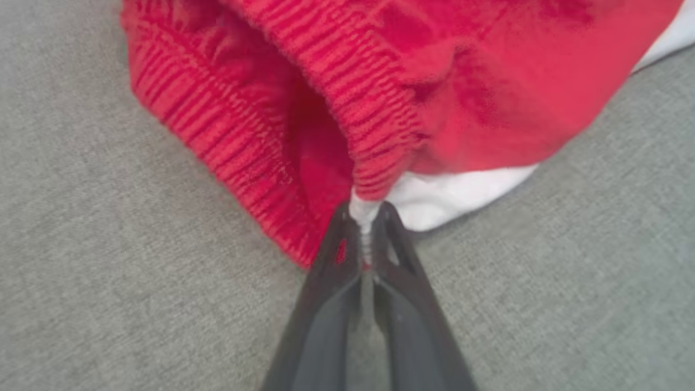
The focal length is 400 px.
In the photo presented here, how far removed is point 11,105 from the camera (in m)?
0.145

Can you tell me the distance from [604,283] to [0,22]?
24.4 centimetres

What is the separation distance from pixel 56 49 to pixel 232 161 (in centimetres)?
10.9

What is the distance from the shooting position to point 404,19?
0.097m

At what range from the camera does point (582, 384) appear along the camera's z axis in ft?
0.348

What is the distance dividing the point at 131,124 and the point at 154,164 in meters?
0.019

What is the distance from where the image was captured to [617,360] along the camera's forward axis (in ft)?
0.355

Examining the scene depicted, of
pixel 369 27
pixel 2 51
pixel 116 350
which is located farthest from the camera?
pixel 2 51

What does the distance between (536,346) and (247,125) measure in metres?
0.097

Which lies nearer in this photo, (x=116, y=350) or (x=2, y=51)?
(x=116, y=350)

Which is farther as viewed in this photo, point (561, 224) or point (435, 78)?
point (561, 224)

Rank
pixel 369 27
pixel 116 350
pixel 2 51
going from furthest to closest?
1. pixel 2 51
2. pixel 116 350
3. pixel 369 27

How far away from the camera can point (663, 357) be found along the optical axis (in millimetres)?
109

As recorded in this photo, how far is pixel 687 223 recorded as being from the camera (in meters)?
0.122

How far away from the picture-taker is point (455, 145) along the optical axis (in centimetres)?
11.2

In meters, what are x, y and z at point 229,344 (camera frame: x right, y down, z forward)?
(-0.031, 0.039, 0.109)

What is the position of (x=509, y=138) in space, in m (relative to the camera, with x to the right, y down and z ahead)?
(0.048, -0.017, 0.118)

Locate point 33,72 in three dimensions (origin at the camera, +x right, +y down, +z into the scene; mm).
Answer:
(-115, -45, 151)

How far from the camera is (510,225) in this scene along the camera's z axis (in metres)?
0.121

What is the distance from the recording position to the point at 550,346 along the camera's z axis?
109 mm

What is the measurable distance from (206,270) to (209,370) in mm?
26

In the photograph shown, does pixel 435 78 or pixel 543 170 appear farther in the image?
pixel 543 170

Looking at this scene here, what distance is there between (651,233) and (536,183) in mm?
39
